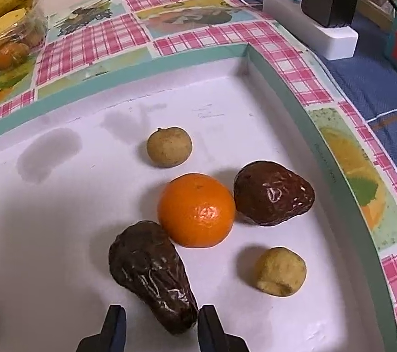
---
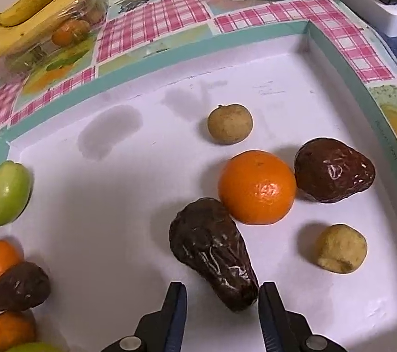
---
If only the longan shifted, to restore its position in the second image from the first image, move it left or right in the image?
right

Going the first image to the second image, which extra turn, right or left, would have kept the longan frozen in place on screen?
right

